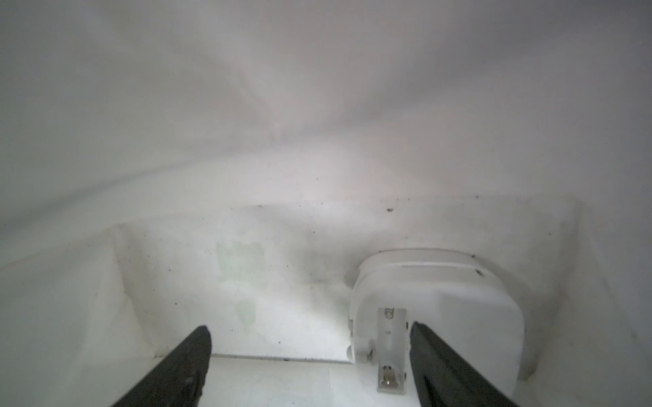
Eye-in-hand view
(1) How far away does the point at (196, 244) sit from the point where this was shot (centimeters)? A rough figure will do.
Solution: 16 cm
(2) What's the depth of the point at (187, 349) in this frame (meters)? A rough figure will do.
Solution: 0.08 m
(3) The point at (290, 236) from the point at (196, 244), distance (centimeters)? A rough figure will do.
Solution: 7 cm
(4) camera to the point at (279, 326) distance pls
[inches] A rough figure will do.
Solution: 7 in
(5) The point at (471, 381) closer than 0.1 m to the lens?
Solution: Yes
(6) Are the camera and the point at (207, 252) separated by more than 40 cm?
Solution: No
